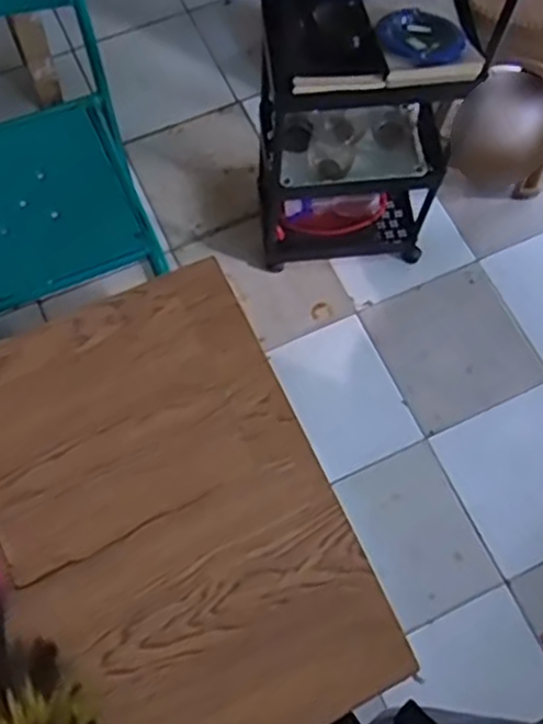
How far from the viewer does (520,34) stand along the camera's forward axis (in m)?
1.326

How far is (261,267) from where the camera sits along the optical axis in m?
1.599

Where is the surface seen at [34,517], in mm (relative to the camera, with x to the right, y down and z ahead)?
(-232, 151, 758)

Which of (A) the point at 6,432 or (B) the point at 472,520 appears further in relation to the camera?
(B) the point at 472,520

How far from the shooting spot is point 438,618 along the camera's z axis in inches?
55.57

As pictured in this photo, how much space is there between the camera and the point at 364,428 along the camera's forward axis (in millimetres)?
1499

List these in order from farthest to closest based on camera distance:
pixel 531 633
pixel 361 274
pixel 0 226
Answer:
pixel 361 274 > pixel 531 633 > pixel 0 226

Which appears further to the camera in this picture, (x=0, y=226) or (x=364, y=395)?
(x=364, y=395)

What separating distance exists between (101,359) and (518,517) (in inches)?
38.43

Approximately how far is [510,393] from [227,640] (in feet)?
3.269

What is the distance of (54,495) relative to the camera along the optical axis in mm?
768

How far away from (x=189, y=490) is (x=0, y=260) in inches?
21.95

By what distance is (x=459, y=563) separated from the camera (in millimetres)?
1440

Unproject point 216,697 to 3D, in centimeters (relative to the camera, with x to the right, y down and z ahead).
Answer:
(-5.0, 30.6, 71.7)

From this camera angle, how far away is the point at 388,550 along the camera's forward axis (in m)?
1.448

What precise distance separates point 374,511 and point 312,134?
0.711 meters

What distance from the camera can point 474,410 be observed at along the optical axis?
5.040ft

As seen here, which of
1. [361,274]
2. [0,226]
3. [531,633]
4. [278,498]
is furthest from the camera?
[361,274]

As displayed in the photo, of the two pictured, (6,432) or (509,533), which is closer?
(6,432)

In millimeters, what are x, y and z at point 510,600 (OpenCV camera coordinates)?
(438, 436, 1422)

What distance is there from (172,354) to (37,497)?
0.199 metres

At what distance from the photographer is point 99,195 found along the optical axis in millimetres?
1167

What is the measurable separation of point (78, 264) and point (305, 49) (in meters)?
0.462
